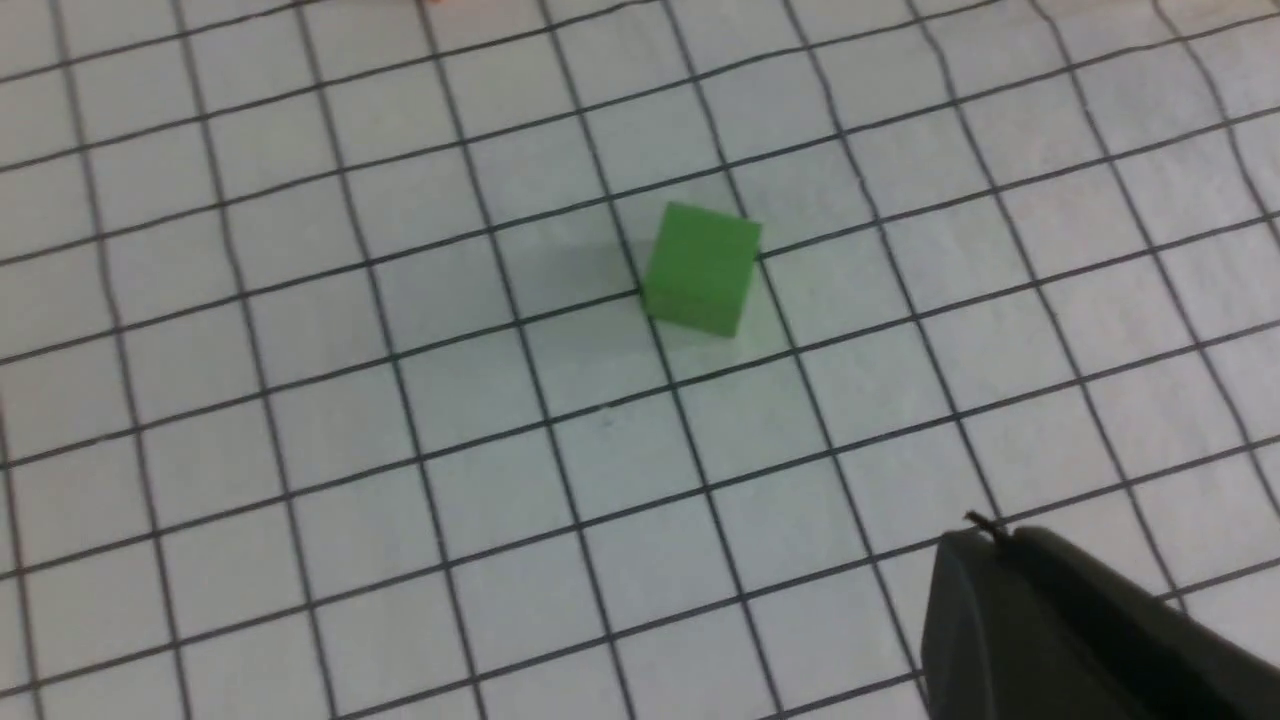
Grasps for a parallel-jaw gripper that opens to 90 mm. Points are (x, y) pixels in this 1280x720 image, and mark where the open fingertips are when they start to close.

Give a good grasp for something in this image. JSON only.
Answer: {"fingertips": [[628, 262], [776, 300]]}

